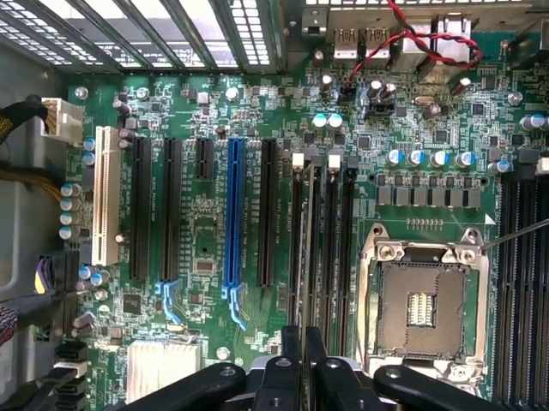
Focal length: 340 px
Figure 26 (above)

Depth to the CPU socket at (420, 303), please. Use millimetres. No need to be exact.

204

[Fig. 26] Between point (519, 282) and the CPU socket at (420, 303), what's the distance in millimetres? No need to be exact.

58

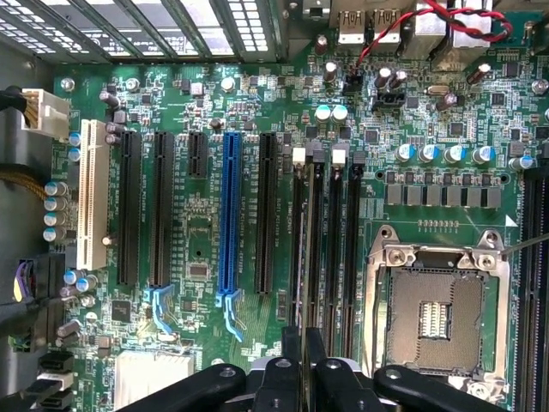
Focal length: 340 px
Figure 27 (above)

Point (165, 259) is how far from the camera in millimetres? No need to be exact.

198

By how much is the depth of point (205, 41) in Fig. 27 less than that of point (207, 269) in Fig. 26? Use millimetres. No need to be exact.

39

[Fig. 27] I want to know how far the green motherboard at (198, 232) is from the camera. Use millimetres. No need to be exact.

200

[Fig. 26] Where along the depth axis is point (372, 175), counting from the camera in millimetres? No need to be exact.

207

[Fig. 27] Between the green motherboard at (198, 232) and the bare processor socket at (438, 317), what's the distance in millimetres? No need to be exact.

145

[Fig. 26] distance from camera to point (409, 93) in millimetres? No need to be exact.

205

